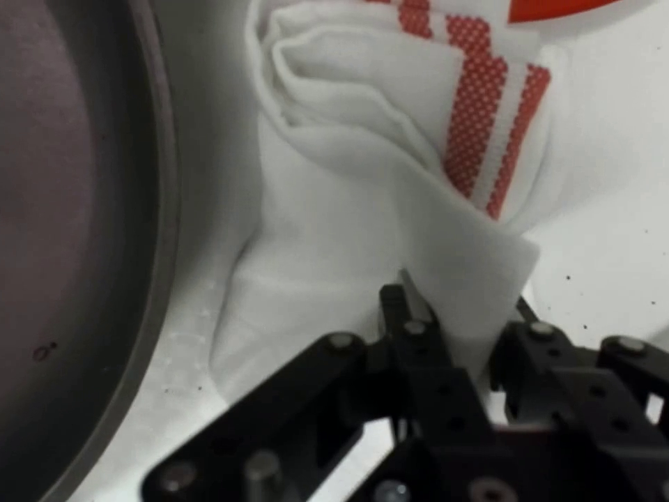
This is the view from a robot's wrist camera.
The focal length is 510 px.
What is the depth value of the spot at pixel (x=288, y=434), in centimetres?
9.2 cm

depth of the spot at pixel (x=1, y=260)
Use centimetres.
19.7 cm

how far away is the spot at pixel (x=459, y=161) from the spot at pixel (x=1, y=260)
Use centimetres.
17.2 cm

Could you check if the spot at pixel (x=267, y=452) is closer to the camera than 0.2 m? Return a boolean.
true

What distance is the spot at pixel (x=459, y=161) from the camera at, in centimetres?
15.1 cm

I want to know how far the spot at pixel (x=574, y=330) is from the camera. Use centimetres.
22.2 cm

